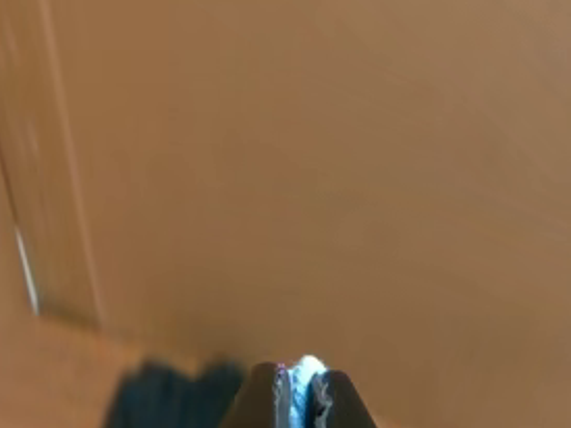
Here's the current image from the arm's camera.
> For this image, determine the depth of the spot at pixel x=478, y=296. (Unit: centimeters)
67 cm.
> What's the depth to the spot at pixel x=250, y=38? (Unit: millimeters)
574 mm.
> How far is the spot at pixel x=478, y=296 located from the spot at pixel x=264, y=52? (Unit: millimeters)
319 mm.
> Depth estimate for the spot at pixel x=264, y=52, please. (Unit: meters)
0.58 m.
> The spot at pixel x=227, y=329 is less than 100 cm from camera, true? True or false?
True.
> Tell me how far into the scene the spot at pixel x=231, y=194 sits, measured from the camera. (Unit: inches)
27 in.
